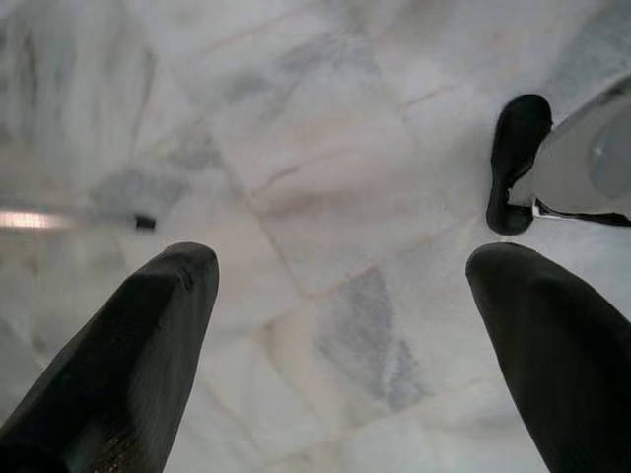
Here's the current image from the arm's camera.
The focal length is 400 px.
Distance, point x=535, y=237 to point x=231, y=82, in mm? 513
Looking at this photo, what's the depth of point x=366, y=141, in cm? 59.6
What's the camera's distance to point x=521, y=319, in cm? 7.9
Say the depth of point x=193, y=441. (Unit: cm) 77.9
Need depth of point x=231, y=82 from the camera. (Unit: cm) 60.8
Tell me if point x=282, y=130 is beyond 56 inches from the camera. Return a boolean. False
